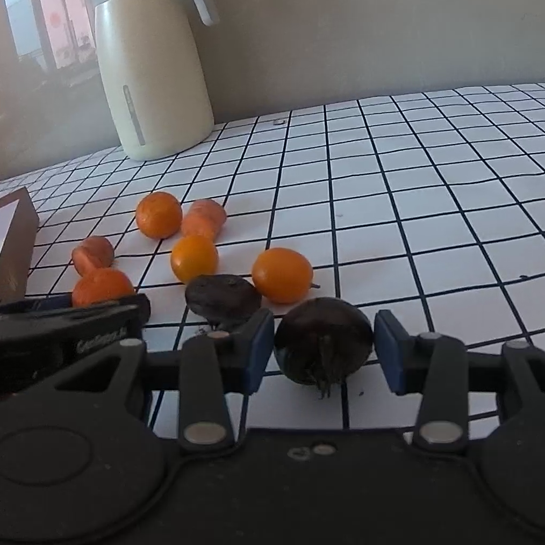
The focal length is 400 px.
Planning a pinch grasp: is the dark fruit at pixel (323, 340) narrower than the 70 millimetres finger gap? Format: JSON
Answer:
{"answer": true}
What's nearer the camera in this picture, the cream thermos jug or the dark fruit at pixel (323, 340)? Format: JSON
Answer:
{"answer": "dark fruit"}
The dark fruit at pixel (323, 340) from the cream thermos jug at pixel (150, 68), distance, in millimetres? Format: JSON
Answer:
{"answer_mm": 409}
